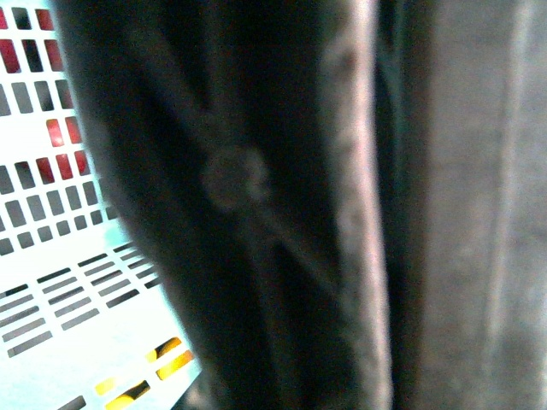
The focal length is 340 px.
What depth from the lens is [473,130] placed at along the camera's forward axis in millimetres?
64
